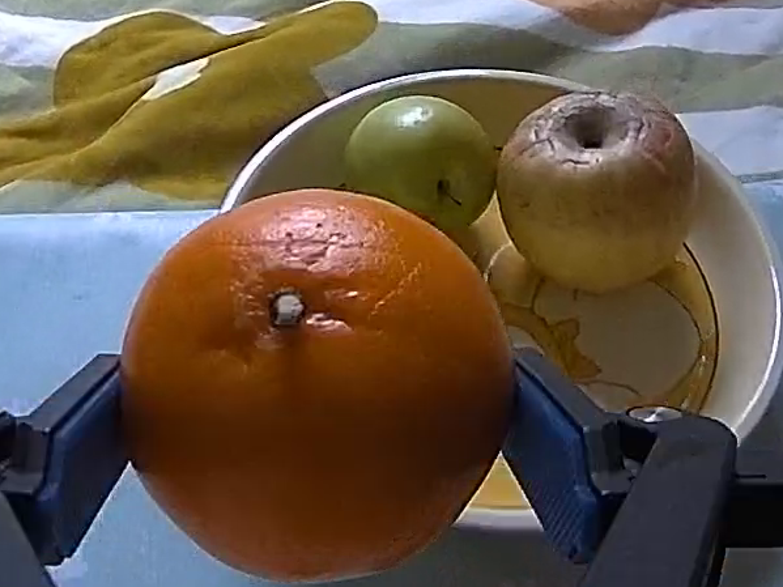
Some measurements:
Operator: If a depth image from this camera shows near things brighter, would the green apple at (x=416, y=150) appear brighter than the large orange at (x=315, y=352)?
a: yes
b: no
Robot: b
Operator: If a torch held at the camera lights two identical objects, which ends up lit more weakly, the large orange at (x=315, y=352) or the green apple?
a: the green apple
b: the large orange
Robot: a
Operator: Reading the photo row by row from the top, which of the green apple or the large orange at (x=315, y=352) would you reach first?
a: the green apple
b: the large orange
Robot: a
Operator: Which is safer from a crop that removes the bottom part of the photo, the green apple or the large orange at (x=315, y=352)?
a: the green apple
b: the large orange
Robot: a
